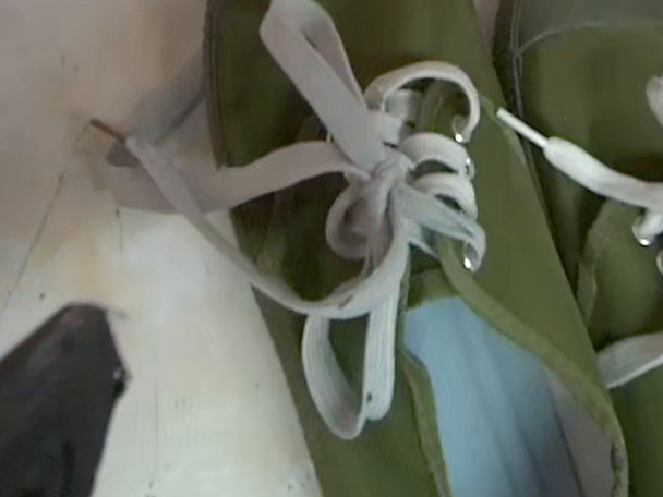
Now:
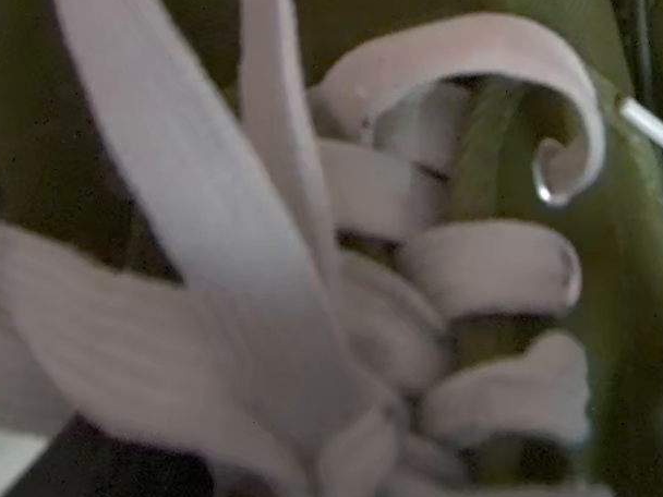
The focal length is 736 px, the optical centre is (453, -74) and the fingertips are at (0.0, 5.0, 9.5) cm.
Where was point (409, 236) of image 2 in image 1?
[401, 142]
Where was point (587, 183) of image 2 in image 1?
[477, 132]
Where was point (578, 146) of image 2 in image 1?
[469, 113]
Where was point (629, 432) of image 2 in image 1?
[496, 226]
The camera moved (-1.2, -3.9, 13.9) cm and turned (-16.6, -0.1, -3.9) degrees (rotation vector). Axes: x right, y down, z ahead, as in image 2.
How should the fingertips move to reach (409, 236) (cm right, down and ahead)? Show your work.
In image 1: (401, 142)
Lens distortion: small
With the camera's turn undone = (401, 142) rotated by (16.6, 0.1, 3.9) degrees = (397, -81)
Parallax in y = -81 - 236 = -317 px
Pixels from centre = -81 - (-74) = -7 px
Depth = (focal length · move down - pixels from centre · move ahead) / parallax = (736 · (-3.9) - (-7) · 13.9) / (-317) = (-2870.4 - (-97.3)) / (-317) = -2773.1 / (-317) = 8.7 cm
Right of the camera ≈ -0.5 cm
Down from the camera ≈ 3.4 cm
From the fingertips = (right, down, depth) - fingertips = (-0.5, 3.4, 8.7) - (0.0, 5.0, 9.5) = (-0.5, -1.6, -0.8) cm
If I closed now, would that point be between the fingertips? maybe
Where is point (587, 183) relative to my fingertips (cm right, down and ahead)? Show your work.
In image 1: (477, 132)
Lens distortion: small
With the camera's turn undone = (477, 132) rotated by (16.6, 0.1, 3.9) degrees = (471, -85)
Parallax in y = -85 - 183 = -268 px
Pixels from centre = -85 - (-74) = -11 px
Depth = (focal length · move down - pixels from centre · move ahead) / parallax = (736 · (-3.9) - (-11) · 13.9) / (-268) = (-2870.4 - (-152.9)) / (-268) = -2717.5 / (-268) = 10.1 cm
Right of the camera ≈ 1.8 cm
Down from the camera ≈ 3.3 cm
From the fingertips = (right, down, depth) - fingertips = (1.8, 3.3, 10.1) - (0.0, 5.0, 9.5) = (1.8, -1.7, 0.6) cm
If I closed now, would that point be between the fingertips? maybe
